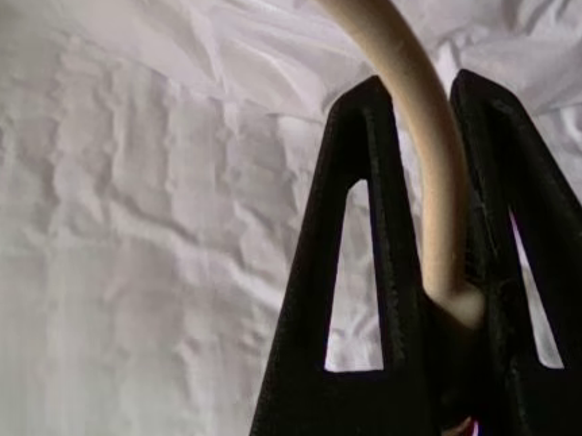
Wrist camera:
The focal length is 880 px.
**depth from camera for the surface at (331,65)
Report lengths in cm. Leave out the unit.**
95.4

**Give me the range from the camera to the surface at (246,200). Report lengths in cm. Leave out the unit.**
94.6

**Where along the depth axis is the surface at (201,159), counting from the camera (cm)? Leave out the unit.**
98.9

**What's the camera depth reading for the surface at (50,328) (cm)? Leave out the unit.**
87.5

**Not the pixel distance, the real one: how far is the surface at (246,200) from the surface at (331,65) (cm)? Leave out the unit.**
17.4

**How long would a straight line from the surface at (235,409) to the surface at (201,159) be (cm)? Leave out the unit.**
30.7

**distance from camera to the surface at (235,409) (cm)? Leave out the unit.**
79.8

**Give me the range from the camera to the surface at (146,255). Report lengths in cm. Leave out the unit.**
91.6

